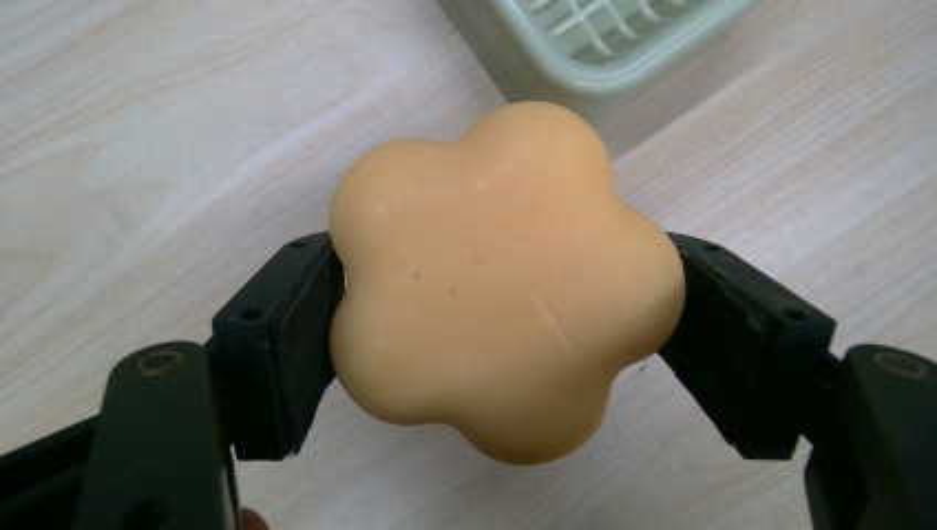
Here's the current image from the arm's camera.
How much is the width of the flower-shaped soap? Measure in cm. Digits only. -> 5.7
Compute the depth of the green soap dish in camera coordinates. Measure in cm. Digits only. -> 12.3
